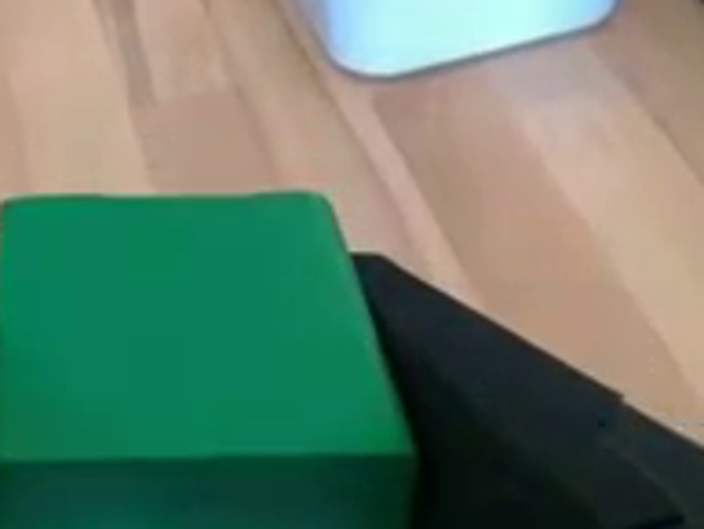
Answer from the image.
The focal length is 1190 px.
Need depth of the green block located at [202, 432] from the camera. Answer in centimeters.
8.4 centimeters
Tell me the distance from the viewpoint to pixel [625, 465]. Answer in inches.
2.9 inches
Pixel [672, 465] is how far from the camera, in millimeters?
75 millimeters
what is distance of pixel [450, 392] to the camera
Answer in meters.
0.085 meters
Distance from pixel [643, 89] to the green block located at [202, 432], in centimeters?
43.7 centimeters
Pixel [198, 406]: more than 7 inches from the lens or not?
No
